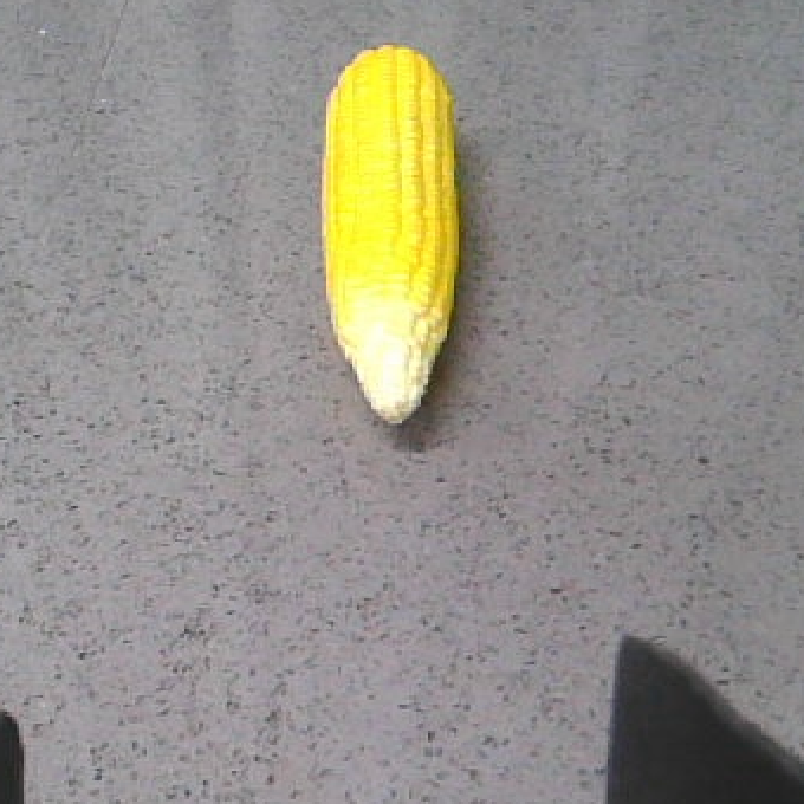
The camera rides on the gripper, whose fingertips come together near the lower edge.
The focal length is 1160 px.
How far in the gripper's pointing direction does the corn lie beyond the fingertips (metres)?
0.324 m
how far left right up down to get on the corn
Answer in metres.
0.026 m right, 0.027 m up
